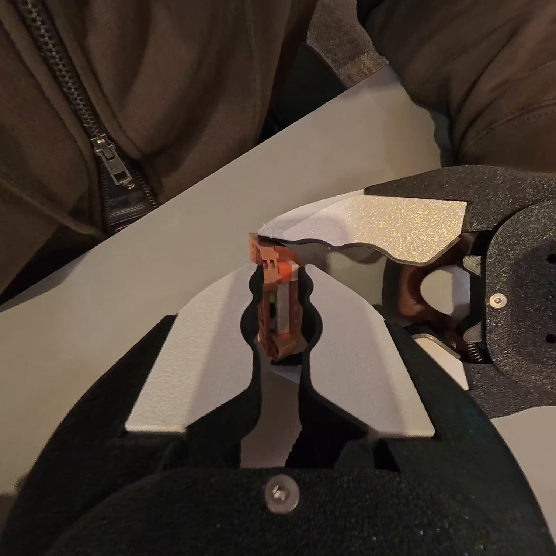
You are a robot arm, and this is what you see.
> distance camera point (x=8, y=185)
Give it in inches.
That's 5.2 in.
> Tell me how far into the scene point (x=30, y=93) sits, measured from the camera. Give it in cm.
I'd say 12.5 cm.
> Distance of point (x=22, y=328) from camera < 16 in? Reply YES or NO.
YES
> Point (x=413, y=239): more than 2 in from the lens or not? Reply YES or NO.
YES
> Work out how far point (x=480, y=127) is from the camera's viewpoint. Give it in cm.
20.4 cm or so.
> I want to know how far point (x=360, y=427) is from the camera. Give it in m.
The depth is 0.063 m.
